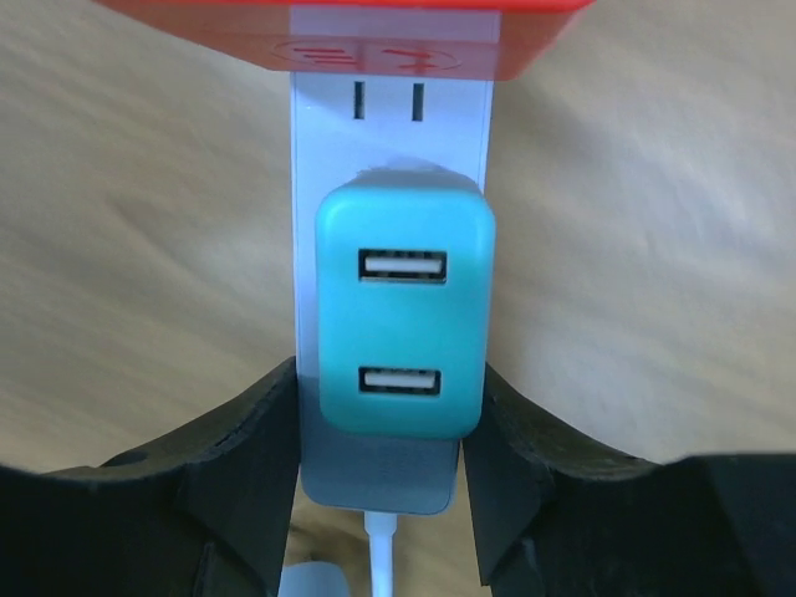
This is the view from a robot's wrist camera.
1. If the picture were flipped upside down, would the teal two-port USB plug at 401,311 be below the white socket strip at 386,118?
no
2. Suppose the picture is drawn on a screen starting at its top row. Which shows up first, the white socket strip at 386,118 or the teal two-port USB plug at 401,311?
the white socket strip
